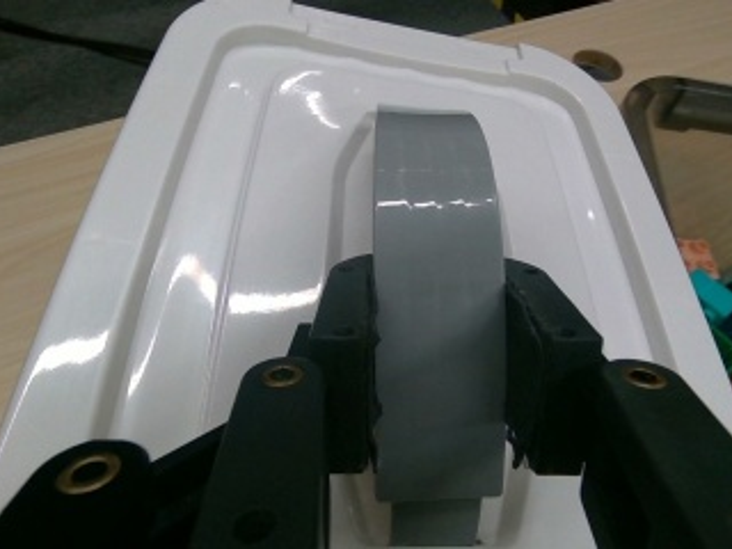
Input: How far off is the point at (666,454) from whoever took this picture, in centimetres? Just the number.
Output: 5.4
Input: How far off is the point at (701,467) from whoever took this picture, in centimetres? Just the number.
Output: 5.2
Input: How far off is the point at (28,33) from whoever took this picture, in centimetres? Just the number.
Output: 140.2
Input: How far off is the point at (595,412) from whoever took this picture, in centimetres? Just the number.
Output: 7.0
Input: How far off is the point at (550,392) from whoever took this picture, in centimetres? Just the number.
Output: 7.4
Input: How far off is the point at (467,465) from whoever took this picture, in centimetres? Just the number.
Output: 9.2
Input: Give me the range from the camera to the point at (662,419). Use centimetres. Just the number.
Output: 6.0
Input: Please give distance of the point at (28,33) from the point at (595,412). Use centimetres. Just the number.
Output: 177.4
